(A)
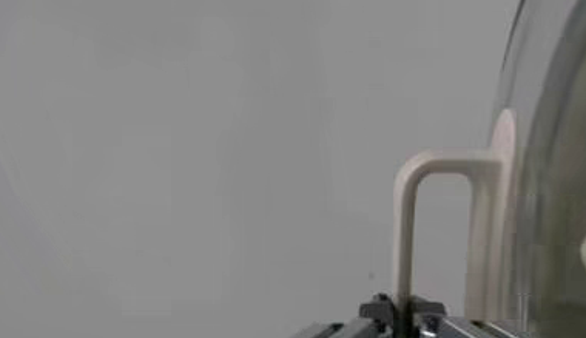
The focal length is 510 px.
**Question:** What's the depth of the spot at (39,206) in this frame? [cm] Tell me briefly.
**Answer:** 59.9 centimeters from the camera.

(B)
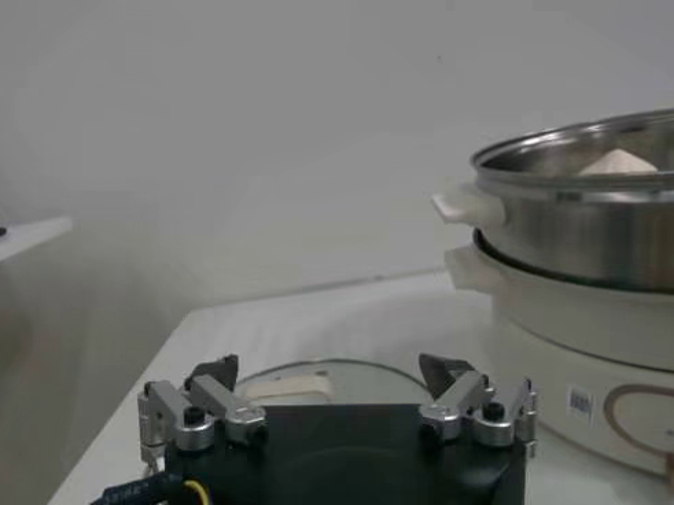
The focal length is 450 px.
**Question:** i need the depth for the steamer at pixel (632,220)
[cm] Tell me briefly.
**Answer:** The camera is 26.6 centimeters from the steamer at pixel (632,220).

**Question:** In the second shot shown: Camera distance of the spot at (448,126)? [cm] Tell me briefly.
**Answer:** 69.1 centimeters from the camera.

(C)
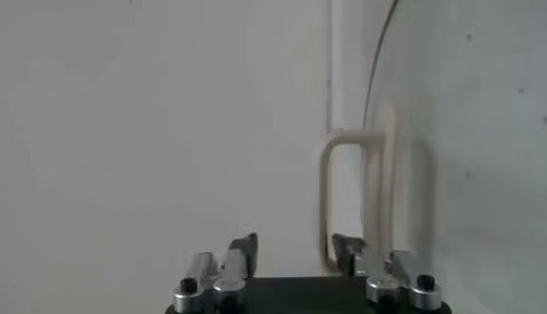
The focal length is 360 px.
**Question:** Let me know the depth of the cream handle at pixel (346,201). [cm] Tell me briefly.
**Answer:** The cream handle at pixel (346,201) sits about 46.2 centimeters away.

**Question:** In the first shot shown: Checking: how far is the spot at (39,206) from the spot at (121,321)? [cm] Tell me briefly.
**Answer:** Around 15.4 centimeters, point to point.

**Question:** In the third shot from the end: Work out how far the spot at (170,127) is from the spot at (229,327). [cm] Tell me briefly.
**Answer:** Straight line: 23.0 centimeters.

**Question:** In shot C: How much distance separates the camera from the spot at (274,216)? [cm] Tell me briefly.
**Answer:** That's 60.9 centimeters.

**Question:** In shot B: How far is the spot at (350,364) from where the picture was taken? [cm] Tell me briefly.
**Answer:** Maybe 52.8 centimeters.

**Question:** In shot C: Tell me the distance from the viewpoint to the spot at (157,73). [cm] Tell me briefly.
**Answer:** Somewhere near 58.3 centimeters.

